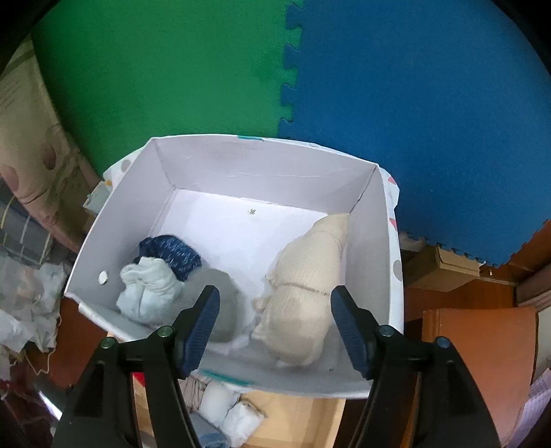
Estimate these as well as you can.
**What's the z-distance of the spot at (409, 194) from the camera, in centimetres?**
It's 44.2 centimetres away.

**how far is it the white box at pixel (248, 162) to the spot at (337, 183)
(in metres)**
Around 0.113 metres, point to point.

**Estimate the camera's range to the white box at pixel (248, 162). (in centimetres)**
About 25.0 centimetres from the camera.

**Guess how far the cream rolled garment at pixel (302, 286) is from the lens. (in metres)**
Maybe 0.186 metres.

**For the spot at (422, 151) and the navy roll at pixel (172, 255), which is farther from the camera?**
That would be the spot at (422, 151).

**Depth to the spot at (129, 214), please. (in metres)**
Maybe 0.213 metres.

